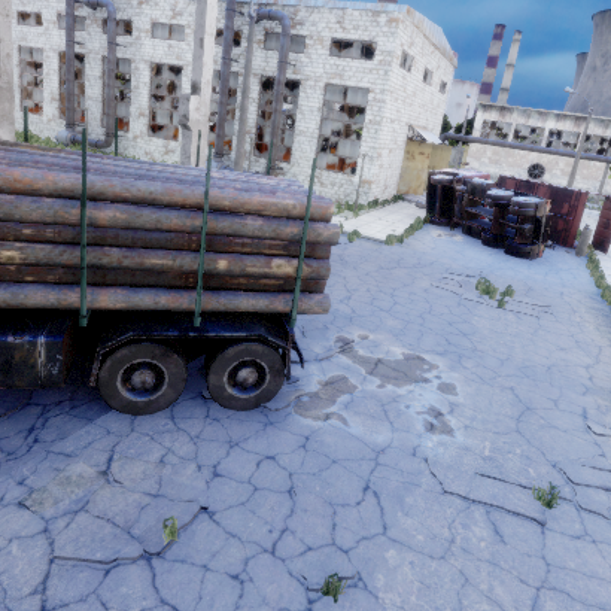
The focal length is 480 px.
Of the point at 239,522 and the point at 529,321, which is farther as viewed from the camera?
the point at 529,321

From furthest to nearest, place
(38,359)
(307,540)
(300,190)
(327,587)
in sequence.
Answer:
(300,190)
(38,359)
(307,540)
(327,587)

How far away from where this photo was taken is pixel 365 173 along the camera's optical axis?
2802cm

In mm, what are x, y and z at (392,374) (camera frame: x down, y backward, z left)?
(1370, -9922, -1812)

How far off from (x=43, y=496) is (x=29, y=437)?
127cm

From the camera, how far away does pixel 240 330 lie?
7.65 meters

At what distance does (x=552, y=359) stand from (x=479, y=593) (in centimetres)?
753

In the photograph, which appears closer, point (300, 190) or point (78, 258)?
point (78, 258)

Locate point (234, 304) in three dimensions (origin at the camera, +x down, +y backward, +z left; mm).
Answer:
(-49, -7103, 1026)

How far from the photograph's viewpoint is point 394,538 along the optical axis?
6.15 m

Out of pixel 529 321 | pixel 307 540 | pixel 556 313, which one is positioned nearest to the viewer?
pixel 307 540

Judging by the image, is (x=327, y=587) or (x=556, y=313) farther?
(x=556, y=313)

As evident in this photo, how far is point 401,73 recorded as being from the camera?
27.4 metres

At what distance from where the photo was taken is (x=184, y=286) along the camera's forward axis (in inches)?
279

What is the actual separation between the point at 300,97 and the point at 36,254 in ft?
83.9

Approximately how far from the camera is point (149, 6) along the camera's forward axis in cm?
3105

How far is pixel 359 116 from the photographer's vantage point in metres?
67.3

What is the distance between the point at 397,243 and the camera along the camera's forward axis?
20979mm

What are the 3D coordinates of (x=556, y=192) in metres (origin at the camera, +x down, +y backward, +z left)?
(-6.36, -25.53, -14.07)

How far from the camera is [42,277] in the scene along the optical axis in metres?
6.47

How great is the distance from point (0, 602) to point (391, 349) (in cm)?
796

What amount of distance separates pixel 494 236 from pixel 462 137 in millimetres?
25972

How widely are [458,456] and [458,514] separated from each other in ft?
4.11
